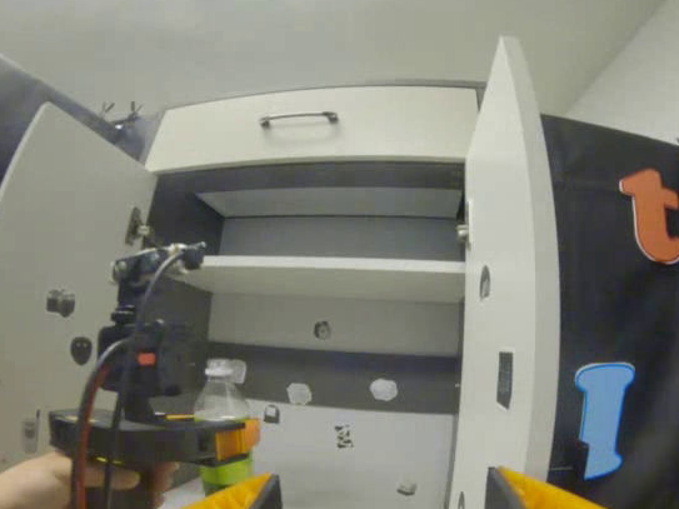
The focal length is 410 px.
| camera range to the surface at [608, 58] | 58.4 inches |
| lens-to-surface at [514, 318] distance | 8.8 inches |
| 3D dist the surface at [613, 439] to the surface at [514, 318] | 29.4 inches |
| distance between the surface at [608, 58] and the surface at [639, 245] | 60.7 inches |
